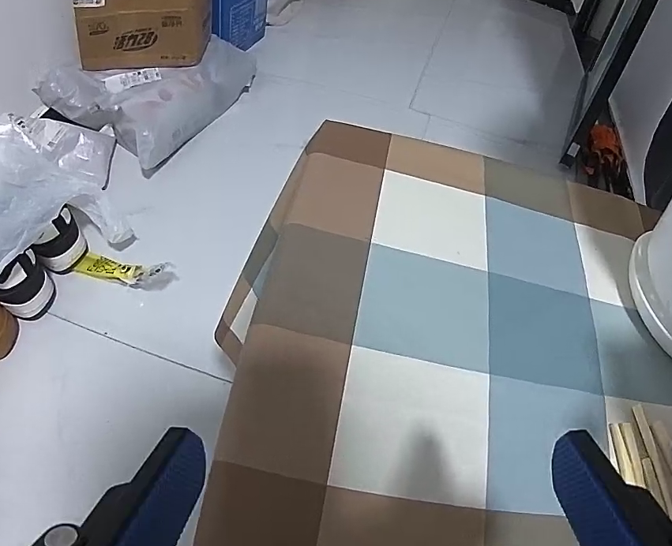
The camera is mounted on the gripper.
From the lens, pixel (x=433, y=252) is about 24.9 cm away.
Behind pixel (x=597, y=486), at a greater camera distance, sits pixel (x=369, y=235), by 17.1 cm.
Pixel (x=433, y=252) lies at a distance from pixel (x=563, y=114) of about 120.8 cm.
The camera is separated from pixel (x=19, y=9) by 66.7 cm.
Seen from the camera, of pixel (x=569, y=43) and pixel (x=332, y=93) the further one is pixel (x=569, y=43).
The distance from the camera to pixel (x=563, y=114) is 121.3 cm.
